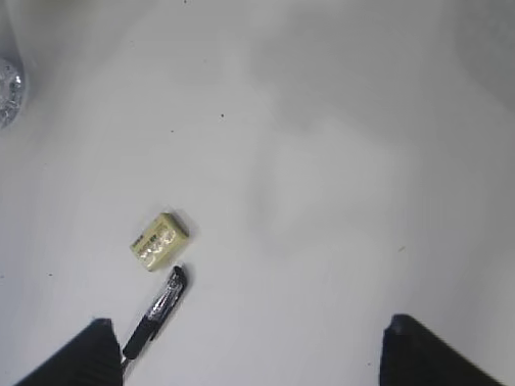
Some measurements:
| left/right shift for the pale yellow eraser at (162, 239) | 50mm left. |
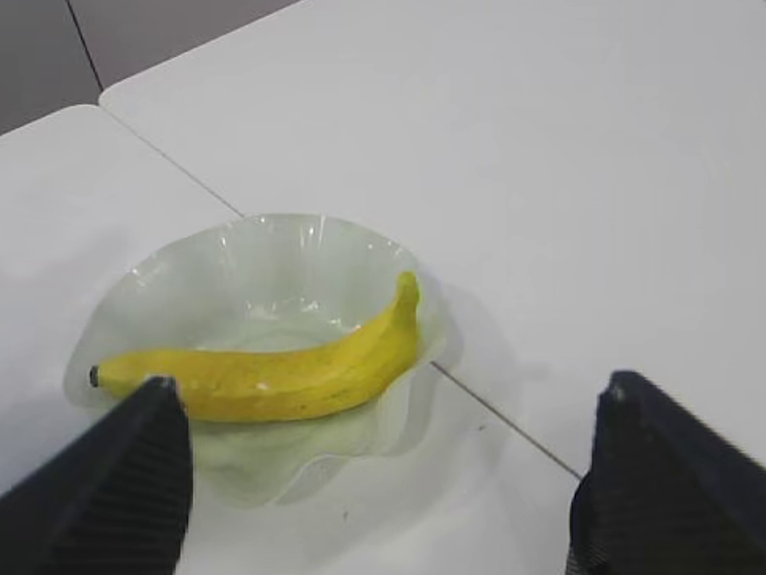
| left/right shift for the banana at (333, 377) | 27mm left. |
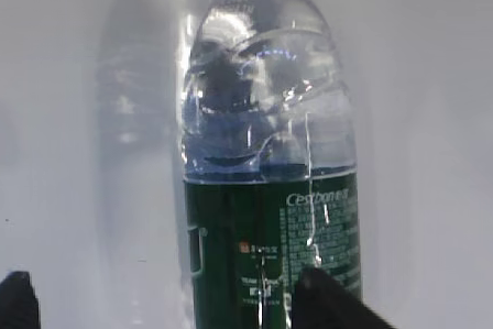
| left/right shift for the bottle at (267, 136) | 35mm right. |
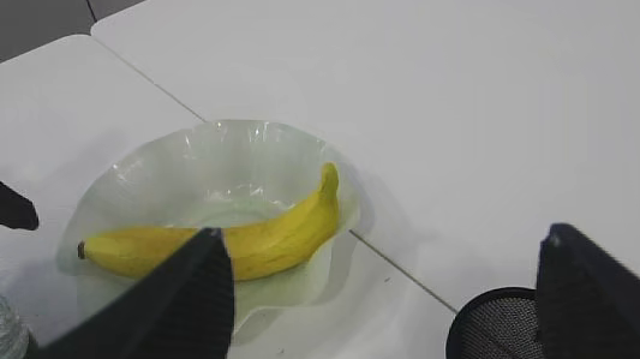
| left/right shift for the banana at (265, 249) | 83mm left. |
